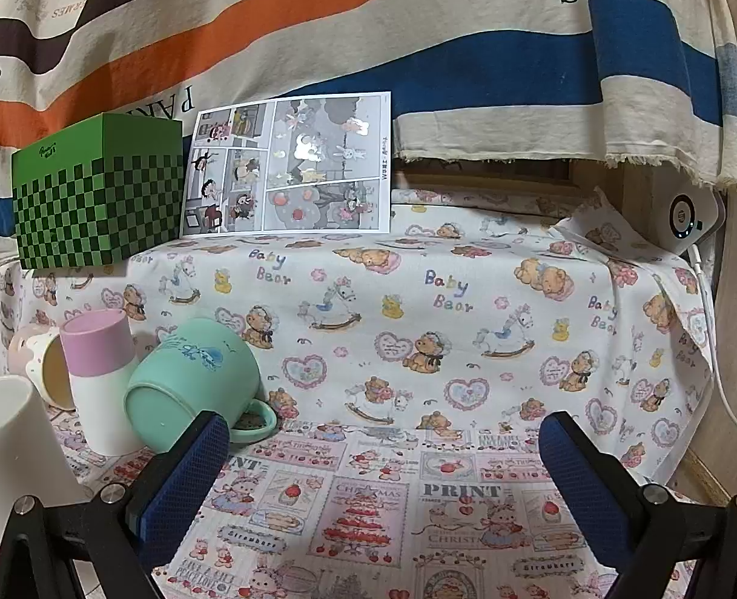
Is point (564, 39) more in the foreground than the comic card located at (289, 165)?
yes
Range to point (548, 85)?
roughly 23.5 cm
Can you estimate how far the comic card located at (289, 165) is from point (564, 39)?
roughly 28.6 cm
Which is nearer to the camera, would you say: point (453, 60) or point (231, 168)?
point (453, 60)
